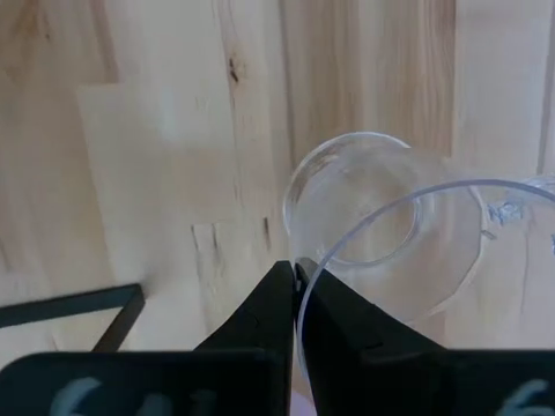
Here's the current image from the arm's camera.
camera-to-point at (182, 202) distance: 7.1 inches
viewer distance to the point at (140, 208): 7.0 inches
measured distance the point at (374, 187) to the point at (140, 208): 4.5 inches
